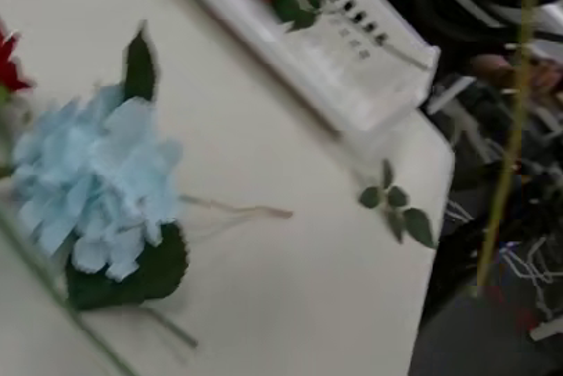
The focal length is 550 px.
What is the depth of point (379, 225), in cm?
70.8
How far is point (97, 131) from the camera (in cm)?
35.4
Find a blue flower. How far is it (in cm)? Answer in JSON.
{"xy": [108, 178], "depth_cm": 33.6}
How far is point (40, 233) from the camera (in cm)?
37.7
